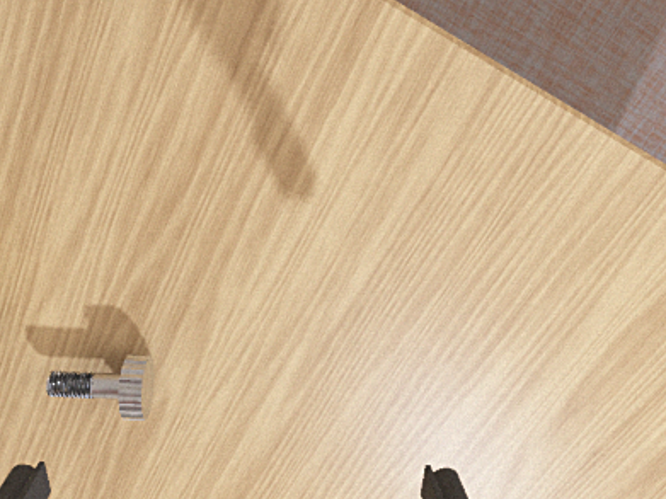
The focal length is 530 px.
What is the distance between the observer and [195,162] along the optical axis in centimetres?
17.2

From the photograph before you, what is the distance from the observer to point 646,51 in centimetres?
82.0

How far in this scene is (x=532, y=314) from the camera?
205 mm

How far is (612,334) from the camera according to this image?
8.35 inches

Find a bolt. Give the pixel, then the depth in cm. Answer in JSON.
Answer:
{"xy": [111, 385], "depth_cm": 17.6}

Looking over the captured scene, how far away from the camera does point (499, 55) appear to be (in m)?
0.795

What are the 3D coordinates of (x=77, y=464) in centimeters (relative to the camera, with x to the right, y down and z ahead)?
(-10.9, 9.1, 20.3)

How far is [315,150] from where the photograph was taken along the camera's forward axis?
176 mm

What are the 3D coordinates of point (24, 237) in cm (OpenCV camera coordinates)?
(-10.7, -0.4, 17.2)

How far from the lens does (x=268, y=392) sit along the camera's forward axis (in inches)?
7.99

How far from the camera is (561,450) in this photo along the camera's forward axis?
22.8cm
